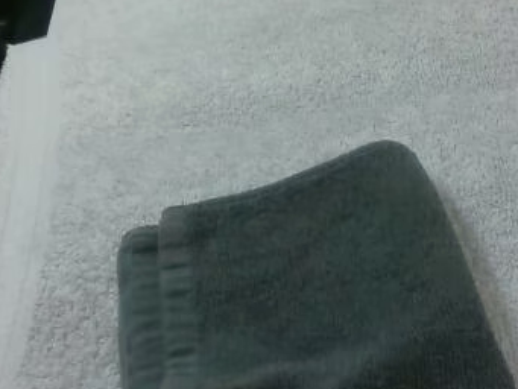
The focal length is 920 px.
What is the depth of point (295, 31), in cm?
50.0
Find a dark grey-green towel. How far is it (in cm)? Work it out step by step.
Location: (316, 292)
Endpoints: (123, 386), (471, 276)
Size in the image = √((471 − 123)² + (386 − 276)²) = 365 px
True size ≈ 13.2 cm
Depth = focal length × true size / size in the image = 920 × 13.2 / 365 = 33.3 cm
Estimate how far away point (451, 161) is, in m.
0.418
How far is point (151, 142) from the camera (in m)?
0.460
